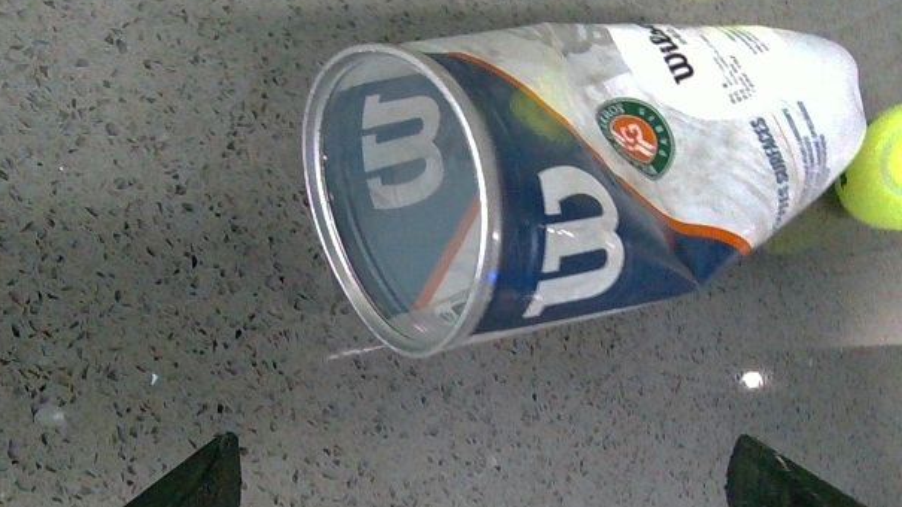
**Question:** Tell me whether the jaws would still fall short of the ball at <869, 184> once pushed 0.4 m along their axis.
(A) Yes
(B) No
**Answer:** B

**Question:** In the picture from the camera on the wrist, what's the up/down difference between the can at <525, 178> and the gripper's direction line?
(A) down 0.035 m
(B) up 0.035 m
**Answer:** B

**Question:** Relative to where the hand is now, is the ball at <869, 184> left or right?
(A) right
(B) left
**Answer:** A

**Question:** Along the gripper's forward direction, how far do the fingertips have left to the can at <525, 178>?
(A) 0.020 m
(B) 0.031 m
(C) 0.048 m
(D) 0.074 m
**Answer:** C

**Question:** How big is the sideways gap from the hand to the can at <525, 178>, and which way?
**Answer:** Right 0.012 m.

